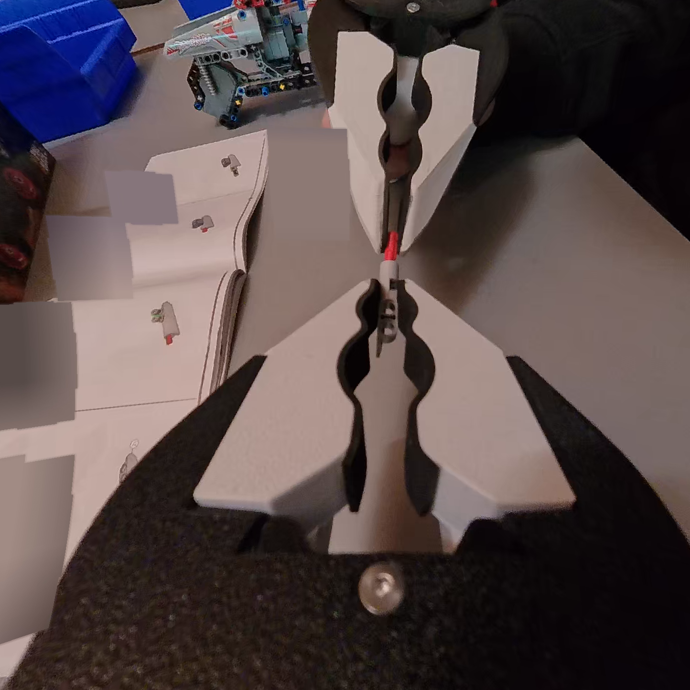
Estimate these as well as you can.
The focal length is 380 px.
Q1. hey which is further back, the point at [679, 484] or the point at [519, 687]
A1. The point at [679, 484]

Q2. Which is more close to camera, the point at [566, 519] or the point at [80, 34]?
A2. The point at [566, 519]

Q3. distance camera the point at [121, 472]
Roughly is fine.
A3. 20 centimeters

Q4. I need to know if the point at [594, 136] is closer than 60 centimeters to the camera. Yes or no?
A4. Yes

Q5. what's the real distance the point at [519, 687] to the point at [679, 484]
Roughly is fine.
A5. 14 centimeters

